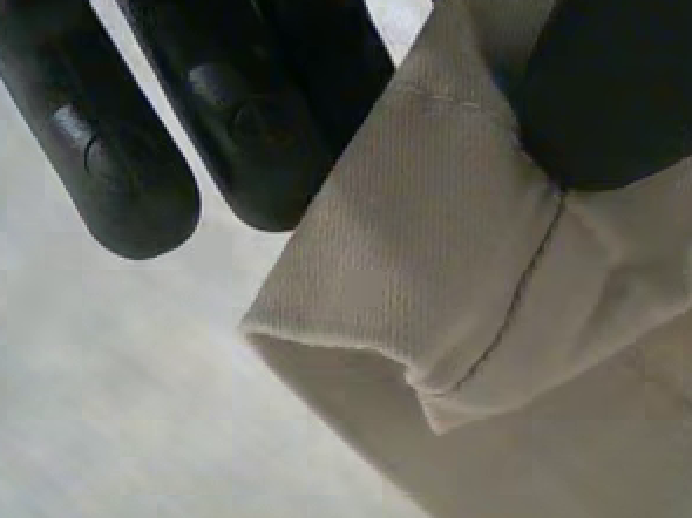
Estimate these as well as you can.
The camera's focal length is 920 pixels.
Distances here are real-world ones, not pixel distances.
Question: What's the distance between the spot at pixel x=90, y=322 and the spot at pixel x=127, y=322? Round it.
Answer: Around 4 centimetres

Question: How far is the spot at pixel x=195, y=336 from the spot at pixel x=120, y=289? Round it.
Answer: Around 7 centimetres

Question: For this image, determine the depth of the spot at pixel x=90, y=322. Round it.
Answer: Around 67 centimetres

